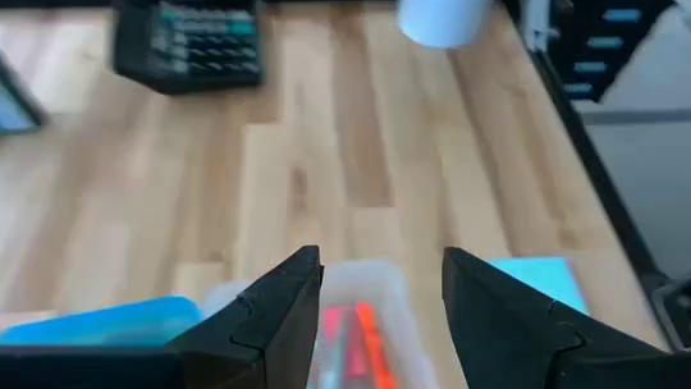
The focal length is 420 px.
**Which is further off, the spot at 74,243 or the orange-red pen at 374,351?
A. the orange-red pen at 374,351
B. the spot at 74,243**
B

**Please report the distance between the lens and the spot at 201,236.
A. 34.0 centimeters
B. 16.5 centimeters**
A

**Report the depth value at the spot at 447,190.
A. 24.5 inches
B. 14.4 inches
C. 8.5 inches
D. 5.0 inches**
B

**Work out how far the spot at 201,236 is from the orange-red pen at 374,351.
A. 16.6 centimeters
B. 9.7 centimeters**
A

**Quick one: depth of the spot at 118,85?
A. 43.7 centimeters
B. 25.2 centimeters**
A

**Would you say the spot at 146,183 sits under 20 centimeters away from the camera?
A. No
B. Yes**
A

